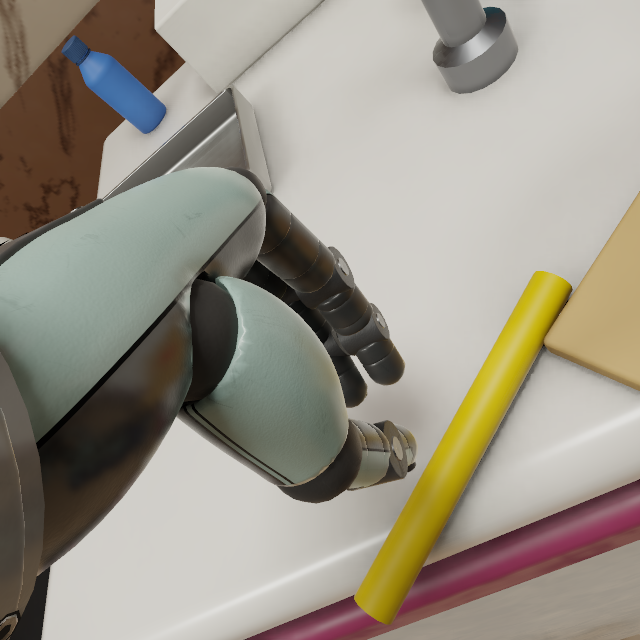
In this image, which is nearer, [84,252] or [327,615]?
[84,252]

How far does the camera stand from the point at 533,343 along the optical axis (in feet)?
0.739

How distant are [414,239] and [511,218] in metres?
0.056

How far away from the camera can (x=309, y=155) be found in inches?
16.44

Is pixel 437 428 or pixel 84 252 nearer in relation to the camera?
pixel 84 252

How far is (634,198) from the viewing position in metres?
0.242

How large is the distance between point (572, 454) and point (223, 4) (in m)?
0.503

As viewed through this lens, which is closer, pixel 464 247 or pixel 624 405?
pixel 624 405

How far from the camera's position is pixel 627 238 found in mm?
223

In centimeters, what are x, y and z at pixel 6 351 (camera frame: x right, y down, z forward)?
(-3.6, 0.4, 6.1)

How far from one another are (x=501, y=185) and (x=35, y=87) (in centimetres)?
90.7

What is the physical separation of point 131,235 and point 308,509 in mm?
217

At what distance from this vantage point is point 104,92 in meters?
0.601

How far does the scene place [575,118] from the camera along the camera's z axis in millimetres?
282

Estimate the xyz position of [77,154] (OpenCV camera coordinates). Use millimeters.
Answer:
(-459, -313, 1008)

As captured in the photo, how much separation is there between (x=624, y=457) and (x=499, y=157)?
17.4cm

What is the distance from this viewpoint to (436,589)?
26.2cm

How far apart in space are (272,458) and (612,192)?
22.4 cm

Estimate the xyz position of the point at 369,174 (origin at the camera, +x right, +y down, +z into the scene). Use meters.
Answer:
(0.034, -0.099, 0.363)

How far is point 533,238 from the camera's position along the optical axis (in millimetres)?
264

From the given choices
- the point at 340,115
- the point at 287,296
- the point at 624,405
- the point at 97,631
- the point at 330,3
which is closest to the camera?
the point at 287,296

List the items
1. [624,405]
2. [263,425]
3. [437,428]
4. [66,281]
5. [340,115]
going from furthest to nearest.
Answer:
[340,115] → [437,428] → [624,405] → [263,425] → [66,281]

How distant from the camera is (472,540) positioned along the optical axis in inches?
9.21
